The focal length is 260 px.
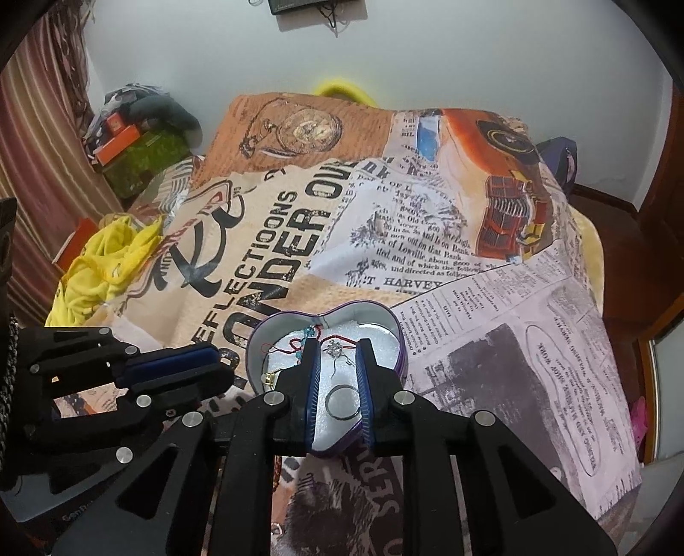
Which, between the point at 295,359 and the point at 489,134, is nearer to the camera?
the point at 295,359

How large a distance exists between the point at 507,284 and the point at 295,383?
19.9 cm

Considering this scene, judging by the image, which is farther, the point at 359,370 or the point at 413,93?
the point at 413,93

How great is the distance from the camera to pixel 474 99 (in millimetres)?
898

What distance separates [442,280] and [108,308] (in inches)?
22.84

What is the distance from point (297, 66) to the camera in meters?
0.959

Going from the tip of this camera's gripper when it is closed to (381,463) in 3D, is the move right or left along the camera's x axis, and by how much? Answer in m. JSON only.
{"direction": "right", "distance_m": 0.027}

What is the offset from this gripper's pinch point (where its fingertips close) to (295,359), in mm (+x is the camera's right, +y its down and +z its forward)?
(-26, 13, 38)

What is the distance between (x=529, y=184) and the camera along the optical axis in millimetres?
336

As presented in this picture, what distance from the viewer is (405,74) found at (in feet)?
2.960

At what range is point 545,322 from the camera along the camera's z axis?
156mm

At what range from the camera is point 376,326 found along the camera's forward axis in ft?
0.547

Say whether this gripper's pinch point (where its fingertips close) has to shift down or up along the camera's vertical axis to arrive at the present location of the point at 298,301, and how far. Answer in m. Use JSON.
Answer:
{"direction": "up", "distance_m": 0.021}

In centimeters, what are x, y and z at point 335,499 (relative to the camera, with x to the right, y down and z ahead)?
(0.1, 12.6, 11.6)

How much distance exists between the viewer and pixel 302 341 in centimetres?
17.5

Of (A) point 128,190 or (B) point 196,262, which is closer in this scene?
(B) point 196,262

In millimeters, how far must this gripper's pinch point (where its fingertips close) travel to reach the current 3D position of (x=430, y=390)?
74

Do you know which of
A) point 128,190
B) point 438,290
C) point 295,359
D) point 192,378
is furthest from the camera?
point 128,190

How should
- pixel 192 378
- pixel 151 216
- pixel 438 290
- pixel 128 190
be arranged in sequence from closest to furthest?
1. pixel 192 378
2. pixel 438 290
3. pixel 151 216
4. pixel 128 190

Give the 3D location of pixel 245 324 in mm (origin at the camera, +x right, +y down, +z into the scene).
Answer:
(-73, 34, 209)

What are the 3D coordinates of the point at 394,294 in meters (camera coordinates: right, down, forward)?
(0.049, 0.009, 0.208)

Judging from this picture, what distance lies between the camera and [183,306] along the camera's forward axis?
0.227 meters

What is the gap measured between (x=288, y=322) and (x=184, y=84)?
1.722 m

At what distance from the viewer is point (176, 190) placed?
0.823m

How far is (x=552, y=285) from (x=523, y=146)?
41.3 centimetres

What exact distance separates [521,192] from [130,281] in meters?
0.718

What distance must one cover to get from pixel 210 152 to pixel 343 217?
0.445m
